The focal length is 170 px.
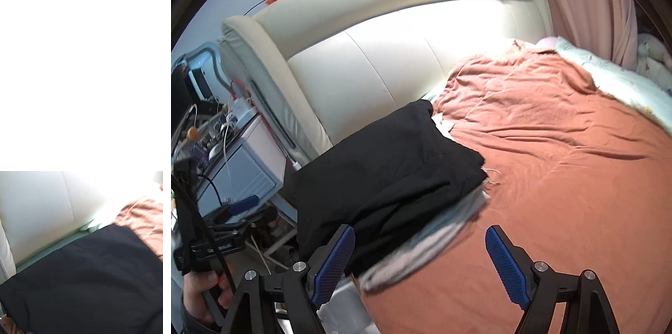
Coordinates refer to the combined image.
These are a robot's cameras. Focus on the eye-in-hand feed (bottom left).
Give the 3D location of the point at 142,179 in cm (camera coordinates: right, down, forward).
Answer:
(34.6, -46.0, 90.7)

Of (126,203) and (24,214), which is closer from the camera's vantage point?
(24,214)

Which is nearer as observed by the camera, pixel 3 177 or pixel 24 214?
pixel 3 177

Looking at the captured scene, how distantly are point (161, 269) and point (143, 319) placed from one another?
14.6 centimetres

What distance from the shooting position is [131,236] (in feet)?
1.313

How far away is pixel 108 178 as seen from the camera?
2.247 ft

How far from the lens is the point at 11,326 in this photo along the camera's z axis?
32.0cm

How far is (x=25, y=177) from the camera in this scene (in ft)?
1.375

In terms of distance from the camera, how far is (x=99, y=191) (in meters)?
0.659

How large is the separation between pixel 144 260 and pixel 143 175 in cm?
79.8

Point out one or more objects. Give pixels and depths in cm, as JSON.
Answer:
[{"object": "folded black fabric garment", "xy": [94, 284], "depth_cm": 28.5}]

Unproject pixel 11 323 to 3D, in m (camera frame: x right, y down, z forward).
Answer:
(-0.158, 0.144, 0.321)

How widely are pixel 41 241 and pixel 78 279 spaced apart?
30.0cm

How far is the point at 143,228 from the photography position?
0.598m

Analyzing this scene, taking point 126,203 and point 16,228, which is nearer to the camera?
point 16,228

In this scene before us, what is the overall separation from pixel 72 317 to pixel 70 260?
0.137 m

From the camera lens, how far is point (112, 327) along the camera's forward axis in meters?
0.198

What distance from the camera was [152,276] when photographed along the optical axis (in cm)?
31.0
